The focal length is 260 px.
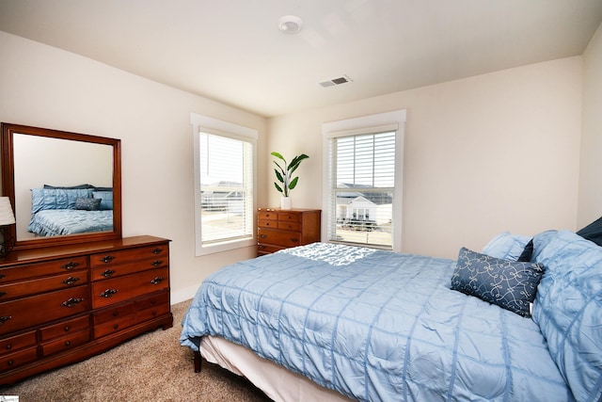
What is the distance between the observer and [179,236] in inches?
129

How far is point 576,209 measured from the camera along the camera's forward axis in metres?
2.46

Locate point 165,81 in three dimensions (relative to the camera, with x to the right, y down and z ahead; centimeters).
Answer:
(-156, -137, 298)

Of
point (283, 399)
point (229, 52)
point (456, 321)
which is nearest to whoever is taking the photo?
point (456, 321)

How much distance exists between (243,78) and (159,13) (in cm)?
112

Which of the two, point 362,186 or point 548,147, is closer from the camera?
point 548,147

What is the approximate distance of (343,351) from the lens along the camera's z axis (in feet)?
3.99

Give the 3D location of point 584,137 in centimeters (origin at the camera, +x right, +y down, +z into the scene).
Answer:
(253, -56, 232)

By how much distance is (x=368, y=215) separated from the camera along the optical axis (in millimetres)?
3631

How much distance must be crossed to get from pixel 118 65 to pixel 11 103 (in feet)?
3.01

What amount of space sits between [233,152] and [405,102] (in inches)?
98.3

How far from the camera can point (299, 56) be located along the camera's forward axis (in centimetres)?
242

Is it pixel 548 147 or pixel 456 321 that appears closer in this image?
pixel 456 321

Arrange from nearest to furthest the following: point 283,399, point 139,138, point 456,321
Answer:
point 456,321 → point 283,399 → point 139,138

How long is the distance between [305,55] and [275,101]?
4.25ft

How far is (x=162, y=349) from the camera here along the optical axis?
223 cm

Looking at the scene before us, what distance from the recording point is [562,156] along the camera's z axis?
2.48 metres

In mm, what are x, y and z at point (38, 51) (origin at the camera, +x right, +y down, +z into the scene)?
(-2239, -1274, 2215)

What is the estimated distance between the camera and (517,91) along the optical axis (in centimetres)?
264

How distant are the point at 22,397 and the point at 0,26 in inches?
105

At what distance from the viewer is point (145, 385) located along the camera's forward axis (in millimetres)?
1802

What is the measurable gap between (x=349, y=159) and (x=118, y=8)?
287 cm
